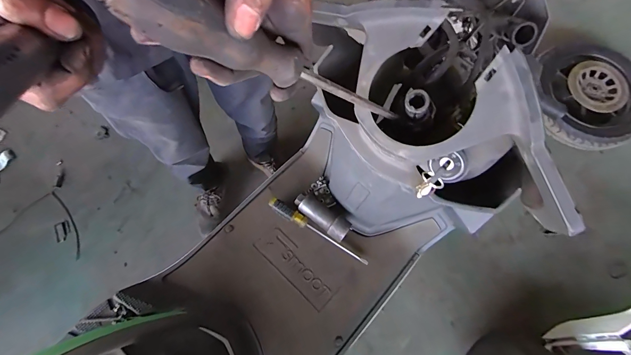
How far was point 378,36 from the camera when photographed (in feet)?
1.037

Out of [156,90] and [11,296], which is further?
[11,296]

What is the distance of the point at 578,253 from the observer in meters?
1.121

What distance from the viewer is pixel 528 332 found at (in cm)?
102.6

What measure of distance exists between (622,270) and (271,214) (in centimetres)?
122.6

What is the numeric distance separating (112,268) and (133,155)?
1.344 ft

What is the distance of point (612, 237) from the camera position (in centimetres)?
110.6

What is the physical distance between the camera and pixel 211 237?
29.23 inches

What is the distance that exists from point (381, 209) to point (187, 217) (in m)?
0.781

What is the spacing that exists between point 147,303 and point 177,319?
0.276ft

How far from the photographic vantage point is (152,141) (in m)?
0.612

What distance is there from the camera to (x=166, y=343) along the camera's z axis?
1.591 feet

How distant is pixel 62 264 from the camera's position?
1.066m

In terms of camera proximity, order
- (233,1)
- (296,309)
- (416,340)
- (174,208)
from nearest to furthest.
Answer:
(233,1) → (296,309) → (416,340) → (174,208)

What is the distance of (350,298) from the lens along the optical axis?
0.717 meters

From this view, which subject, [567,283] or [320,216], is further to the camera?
[567,283]

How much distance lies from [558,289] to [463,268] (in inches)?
13.73

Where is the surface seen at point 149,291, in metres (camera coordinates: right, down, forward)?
(-0.352, 0.242, 0.657)

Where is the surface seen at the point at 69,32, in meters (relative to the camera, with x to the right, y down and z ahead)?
(-0.157, -0.093, 0.198)

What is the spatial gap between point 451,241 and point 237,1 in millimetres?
1142

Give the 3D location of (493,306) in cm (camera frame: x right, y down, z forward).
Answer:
(61.7, 44.9, 107.3)

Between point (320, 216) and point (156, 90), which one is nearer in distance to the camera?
point (156, 90)

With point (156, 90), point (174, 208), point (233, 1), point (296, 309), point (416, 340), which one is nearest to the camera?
point (233, 1)
